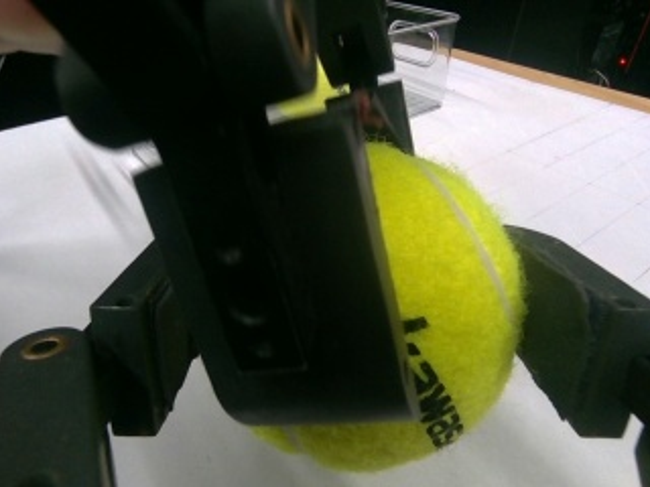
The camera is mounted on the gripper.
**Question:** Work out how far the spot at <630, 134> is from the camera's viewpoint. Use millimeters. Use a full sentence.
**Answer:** The camera is separated from the spot at <630, 134> by 345 mm.

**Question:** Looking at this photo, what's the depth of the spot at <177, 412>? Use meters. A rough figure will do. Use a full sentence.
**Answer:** The camera is separated from the spot at <177, 412> by 0.16 m.

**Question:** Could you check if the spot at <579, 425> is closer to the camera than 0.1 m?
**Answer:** Yes.

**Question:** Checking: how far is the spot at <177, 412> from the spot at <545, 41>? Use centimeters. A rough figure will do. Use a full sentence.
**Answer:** The estimated distance from the spot at <545, 41> to the spot at <177, 412> is 148 cm.

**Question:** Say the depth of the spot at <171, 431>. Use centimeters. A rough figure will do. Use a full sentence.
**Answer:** The distance between the lens and the spot at <171, 431> is 15 cm.

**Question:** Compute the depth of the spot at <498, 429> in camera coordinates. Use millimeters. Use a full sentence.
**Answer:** Measured from the camera, the spot at <498, 429> is 155 mm away.

